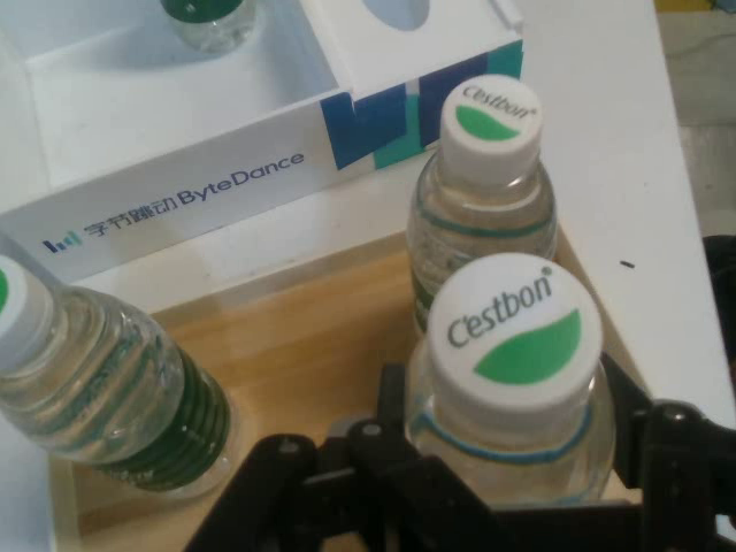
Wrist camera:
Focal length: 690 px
Query: Point to the held bottle. If it isn't there, say missing.
Result: column 512, row 368
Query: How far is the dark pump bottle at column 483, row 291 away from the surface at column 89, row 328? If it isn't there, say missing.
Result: missing
Query: From where the camera sits, does the surface at column 336, row 205 lie nearer than the surface at column 426, row 276?
Result: no
Query: Who is nearer to the camera, the surface at column 31, row 142 or the surface at column 221, row 524?
Result: the surface at column 221, row 524
